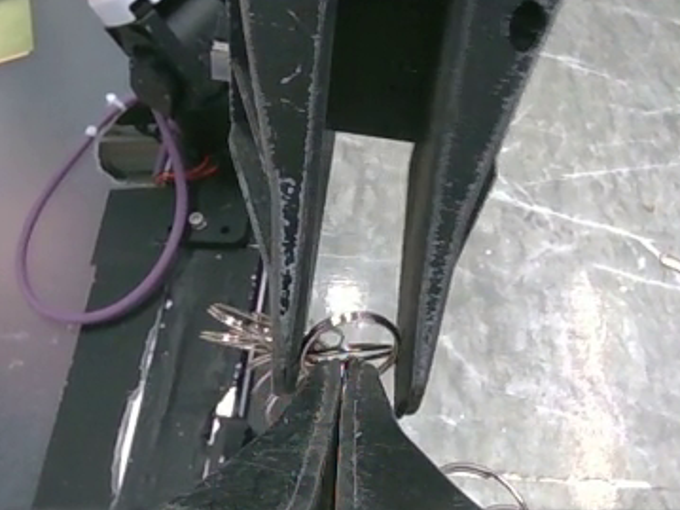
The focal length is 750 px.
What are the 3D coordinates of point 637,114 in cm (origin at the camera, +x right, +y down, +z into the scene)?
(21.5, -10.1, 53.3)

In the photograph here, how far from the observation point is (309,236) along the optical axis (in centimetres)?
15.1

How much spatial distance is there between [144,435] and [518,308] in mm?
252

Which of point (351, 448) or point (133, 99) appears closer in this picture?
point (351, 448)

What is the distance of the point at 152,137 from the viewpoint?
0.566 metres

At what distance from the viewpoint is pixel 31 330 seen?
0.527 m

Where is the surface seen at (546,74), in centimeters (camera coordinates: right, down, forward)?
(15.7, -13.6, 56.5)

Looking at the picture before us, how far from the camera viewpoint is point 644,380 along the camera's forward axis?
43.9 centimetres

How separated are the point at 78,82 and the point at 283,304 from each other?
1.824 feet

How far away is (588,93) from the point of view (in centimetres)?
54.9

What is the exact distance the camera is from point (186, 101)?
0.482 m

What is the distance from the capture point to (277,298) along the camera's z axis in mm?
151

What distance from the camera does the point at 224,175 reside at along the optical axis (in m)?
0.555

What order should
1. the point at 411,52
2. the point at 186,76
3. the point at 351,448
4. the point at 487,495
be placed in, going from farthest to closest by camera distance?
the point at 186,76
the point at 487,495
the point at 411,52
the point at 351,448

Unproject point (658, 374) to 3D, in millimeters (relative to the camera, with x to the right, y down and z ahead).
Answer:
(192, 72, 438)

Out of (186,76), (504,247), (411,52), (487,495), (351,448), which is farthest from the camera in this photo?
(504,247)

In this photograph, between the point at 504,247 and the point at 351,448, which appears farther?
the point at 504,247

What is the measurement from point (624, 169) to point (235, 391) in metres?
0.305

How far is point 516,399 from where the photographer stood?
0.446 metres

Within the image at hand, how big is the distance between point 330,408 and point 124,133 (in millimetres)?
512

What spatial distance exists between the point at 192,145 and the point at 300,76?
414mm

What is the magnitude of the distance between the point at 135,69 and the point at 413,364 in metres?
0.382
